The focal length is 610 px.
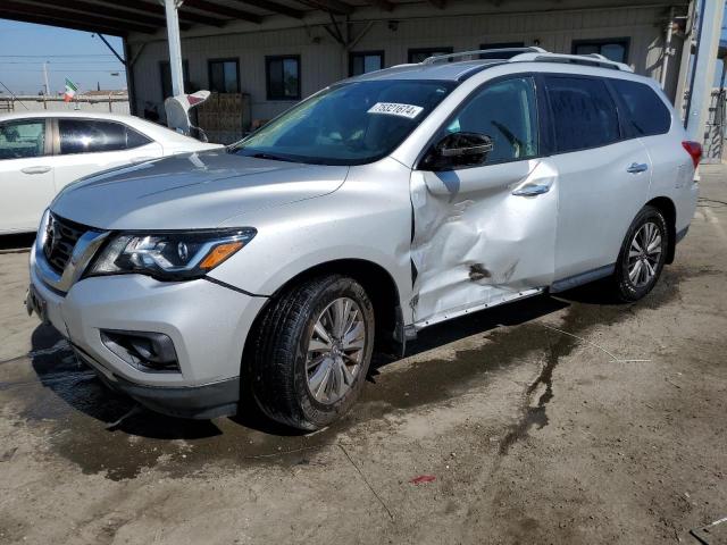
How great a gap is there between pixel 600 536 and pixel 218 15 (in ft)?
56.4

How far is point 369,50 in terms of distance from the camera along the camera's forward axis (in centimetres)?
1583

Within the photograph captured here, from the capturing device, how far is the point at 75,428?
121 inches

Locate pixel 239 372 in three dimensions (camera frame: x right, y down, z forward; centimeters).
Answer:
(-53, 43, 262)

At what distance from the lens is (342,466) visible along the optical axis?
277cm

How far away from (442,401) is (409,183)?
1221 mm

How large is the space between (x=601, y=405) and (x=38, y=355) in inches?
137

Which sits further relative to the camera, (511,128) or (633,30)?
(633,30)

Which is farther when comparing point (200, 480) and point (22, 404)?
point (22, 404)

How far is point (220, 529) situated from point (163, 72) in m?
20.6

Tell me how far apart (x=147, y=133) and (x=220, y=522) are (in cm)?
554

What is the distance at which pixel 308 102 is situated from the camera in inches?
167

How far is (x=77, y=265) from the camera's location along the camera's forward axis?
262 cm

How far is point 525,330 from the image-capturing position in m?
4.47

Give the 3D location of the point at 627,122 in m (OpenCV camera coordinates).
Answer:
(2.00, -1.14, 4.61)

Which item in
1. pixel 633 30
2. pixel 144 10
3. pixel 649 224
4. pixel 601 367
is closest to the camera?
pixel 601 367

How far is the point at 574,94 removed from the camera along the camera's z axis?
4191mm

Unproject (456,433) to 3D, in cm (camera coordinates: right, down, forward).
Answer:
(46, 80, 305)

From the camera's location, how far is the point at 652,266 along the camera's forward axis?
510cm

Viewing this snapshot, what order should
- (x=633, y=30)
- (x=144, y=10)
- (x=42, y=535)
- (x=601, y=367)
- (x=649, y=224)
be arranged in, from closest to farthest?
(x=42, y=535) → (x=601, y=367) → (x=649, y=224) → (x=633, y=30) → (x=144, y=10)

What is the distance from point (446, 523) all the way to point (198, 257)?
4.74 feet

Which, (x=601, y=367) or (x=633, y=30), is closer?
(x=601, y=367)

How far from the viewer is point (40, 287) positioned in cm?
291
